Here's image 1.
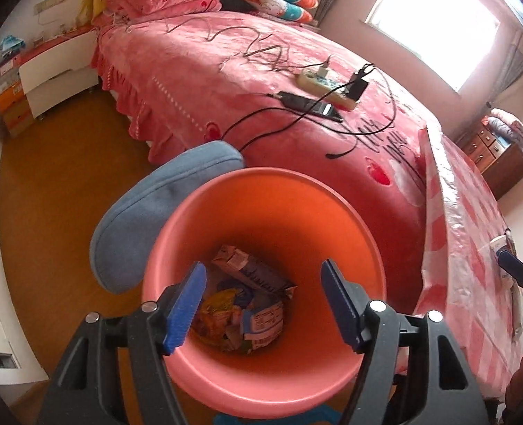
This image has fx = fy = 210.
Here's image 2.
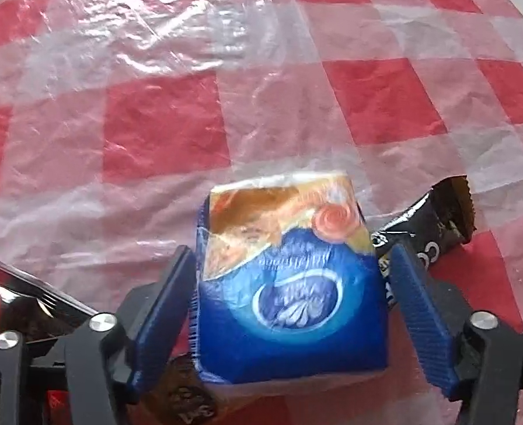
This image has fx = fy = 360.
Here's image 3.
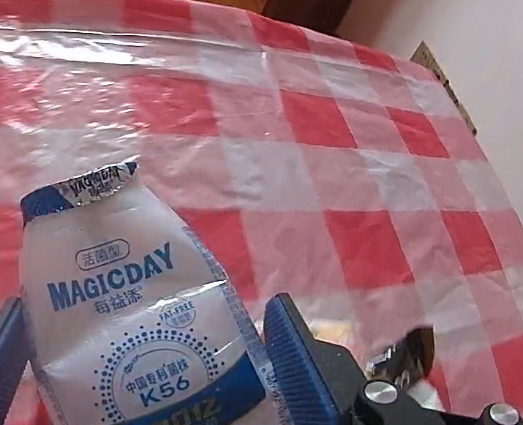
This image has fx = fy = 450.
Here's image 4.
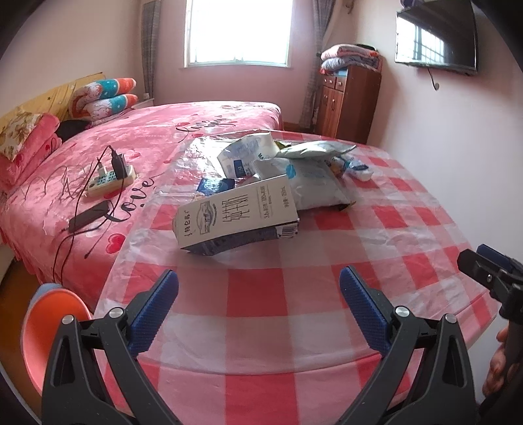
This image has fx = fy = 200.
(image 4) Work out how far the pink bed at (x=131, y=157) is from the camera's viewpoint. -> ~66.4 cm
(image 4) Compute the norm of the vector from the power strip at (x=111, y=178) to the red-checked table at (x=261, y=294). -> ~59.8 cm
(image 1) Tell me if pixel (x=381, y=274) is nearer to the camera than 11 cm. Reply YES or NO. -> NO
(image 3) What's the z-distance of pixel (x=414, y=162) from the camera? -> ~35.7 cm
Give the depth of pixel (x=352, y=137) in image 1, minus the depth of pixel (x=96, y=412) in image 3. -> 26.7 cm
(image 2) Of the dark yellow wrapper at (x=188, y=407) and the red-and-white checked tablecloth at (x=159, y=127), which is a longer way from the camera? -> The red-and-white checked tablecloth
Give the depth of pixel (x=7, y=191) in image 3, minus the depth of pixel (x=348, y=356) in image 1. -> 5.4 cm
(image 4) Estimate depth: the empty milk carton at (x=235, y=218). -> ~19.6 cm
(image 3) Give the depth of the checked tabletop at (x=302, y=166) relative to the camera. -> ~29.9 cm
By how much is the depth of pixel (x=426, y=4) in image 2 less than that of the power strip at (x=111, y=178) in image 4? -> 28.8 cm
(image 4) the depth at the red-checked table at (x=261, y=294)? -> ~18.6 cm
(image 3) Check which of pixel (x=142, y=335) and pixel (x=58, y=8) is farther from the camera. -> Pixel (x=58, y=8)
